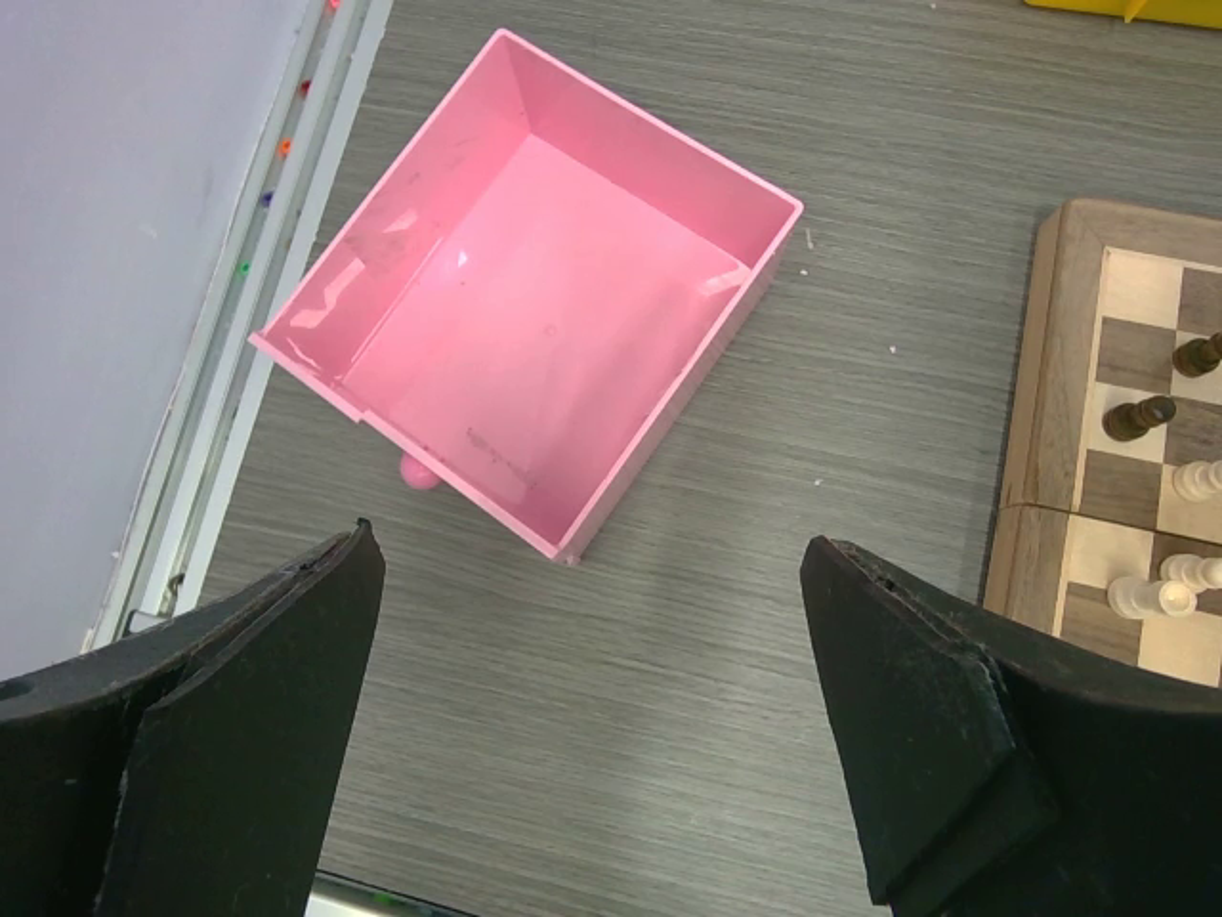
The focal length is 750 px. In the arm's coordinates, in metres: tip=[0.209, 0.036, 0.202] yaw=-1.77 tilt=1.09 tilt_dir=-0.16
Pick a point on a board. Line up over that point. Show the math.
Board: pixel (1127, 277)
Where the gripper would land: (632, 590)
Error right in the image: about 0.218 m
Error up in the image: about 0.130 m
Image right, in the arm's axes = (cos(yaw), sin(yaw)) = (cos(-1.77), sin(-1.77)) = (-0.198, -0.980)
Image up, in the arm's axes = (-sin(yaw), cos(yaw)) = (0.980, -0.198)
Move = error right * image right + error up * image up = 0.218 * (-0.198, -0.980) + 0.130 * (0.980, -0.198) = (0.084, -0.239) m
Goal = tip + move = (0.209, 0.036) + (0.084, -0.239) = (0.293, -0.203) m
Length of the move = sqrt(0.084^2 + (-0.239)^2) = 0.253 m
Already lined up (within 0.02 m)? 0.253 >= 0.02, so no
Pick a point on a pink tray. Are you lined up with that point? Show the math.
Pink tray: pixel (554, 262)
Where the gripper would land: (632, 590)
Error right in the image: about -0.035 m
Error up in the image: about 0.157 m
Image right, in the arm's axes = (cos(yaw), sin(yaw)) = (cos(-1.77), sin(-1.77)) = (-0.198, -0.980)
Image up, in the arm's axes = (-sin(yaw), cos(yaw)) = (0.980, -0.198)
Move = error right * image right + error up * image up = -0.035 * (-0.198, -0.980) + 0.157 * (0.980, -0.198) = (0.161, 0.003) m
Goal = tip + move = (0.209, 0.036) + (0.161, 0.003) = (0.370, 0.039) m
Length of the move = sqrt(0.161^2 + 0.003^2) = 0.161 m
Lined up (within 0.02 m)? 0.161 >= 0.02, so no
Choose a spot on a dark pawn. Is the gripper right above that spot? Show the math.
Dark pawn: pixel (1127, 421)
Where the gripper would land: (632, 590)
Error right in the image: about 0.204 m
Error up in the image: about 0.065 m
Image right, in the arm's axes = (cos(yaw), sin(yaw)) = (cos(-1.77), sin(-1.77)) = (-0.198, -0.980)
Image up, in the arm's axes = (-sin(yaw), cos(yaw)) = (0.980, -0.198)
Move = error right * image right + error up * image up = 0.204 * (-0.198, -0.980) + 0.065 * (0.980, -0.198) = (0.023, -0.213) m
Goal = tip + move = (0.209, 0.036) + (0.023, -0.213) = (0.232, -0.177) m
Length of the move = sqrt(0.023^2 + (-0.213)^2) = 0.214 m
Lined up (within 0.02 m)? 0.214 >= 0.02, so no
